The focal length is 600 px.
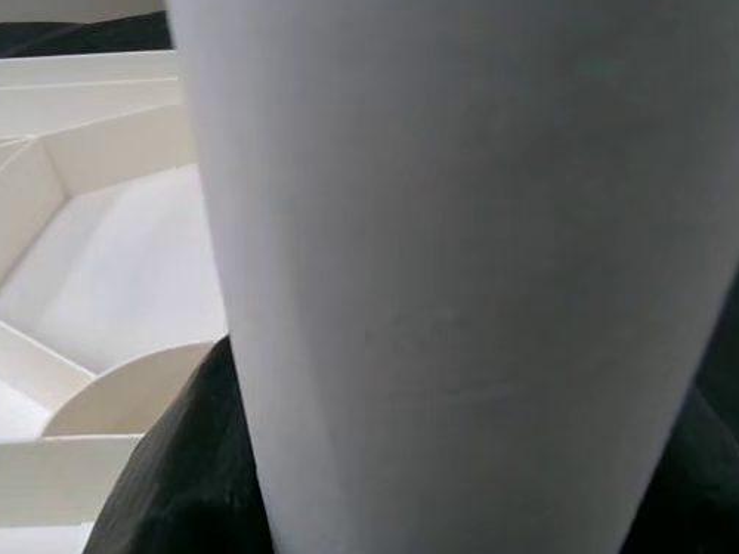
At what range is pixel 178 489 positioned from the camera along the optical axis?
5.8 centimetres

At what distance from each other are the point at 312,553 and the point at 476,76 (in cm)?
4.6

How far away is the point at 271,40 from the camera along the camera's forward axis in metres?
0.04

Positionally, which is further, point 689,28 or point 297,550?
point 297,550

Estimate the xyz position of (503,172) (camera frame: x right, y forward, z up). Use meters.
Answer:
(0.010, 0.043, 0.008)

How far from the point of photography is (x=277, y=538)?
2.44 inches

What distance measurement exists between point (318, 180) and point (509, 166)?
0.01 meters

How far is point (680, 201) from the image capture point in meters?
0.04

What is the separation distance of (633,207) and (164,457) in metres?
0.05

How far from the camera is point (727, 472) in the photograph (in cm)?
5.9

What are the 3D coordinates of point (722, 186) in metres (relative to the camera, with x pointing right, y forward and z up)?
(0.027, 0.046, 0.007)

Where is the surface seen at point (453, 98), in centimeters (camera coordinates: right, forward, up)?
(0.6, 4.1, 1.2)

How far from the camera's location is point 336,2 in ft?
0.12

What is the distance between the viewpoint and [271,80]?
0.139 ft

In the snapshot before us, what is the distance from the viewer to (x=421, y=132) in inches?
1.65

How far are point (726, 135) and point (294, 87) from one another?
1.23 inches

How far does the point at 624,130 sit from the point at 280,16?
2.5 cm

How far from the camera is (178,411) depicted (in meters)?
0.07

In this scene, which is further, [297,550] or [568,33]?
[297,550]
